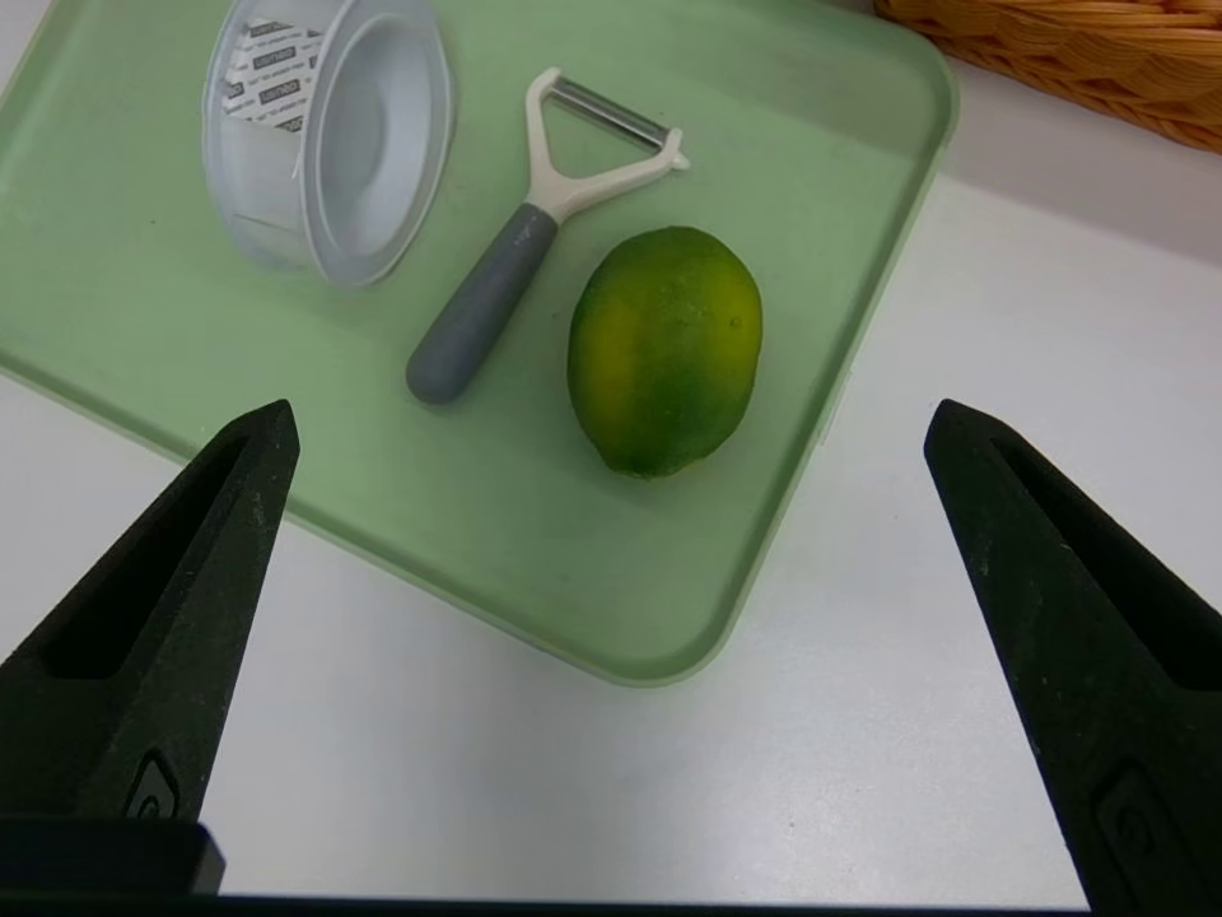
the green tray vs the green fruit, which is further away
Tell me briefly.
The green tray sits farther back.

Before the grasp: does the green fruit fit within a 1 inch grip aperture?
Nope

